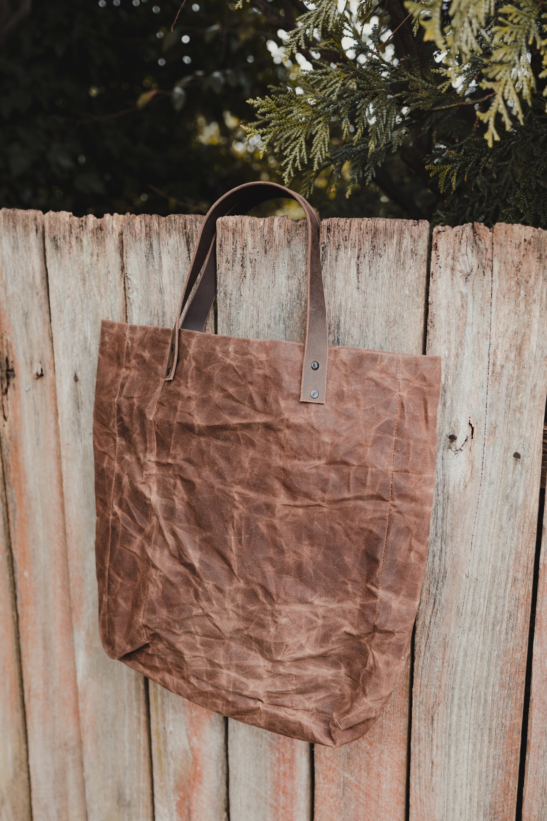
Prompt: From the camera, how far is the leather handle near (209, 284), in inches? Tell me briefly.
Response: In camera coordinates, the leather handle near (209, 284) has a depth of 26.9in.

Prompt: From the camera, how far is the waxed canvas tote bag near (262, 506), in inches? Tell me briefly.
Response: In camera coordinates, the waxed canvas tote bag near (262, 506) has a depth of 24.0in.

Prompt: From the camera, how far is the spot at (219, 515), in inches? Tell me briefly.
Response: In camera coordinates, the spot at (219, 515) has a depth of 24.8in.

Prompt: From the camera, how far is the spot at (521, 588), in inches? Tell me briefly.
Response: In camera coordinates, the spot at (521, 588) has a depth of 24.6in.

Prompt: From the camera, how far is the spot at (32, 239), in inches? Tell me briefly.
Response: In camera coordinates, the spot at (32, 239) has a depth of 30.8in.

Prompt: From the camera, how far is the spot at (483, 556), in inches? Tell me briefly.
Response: In camera coordinates, the spot at (483, 556) has a depth of 24.7in.

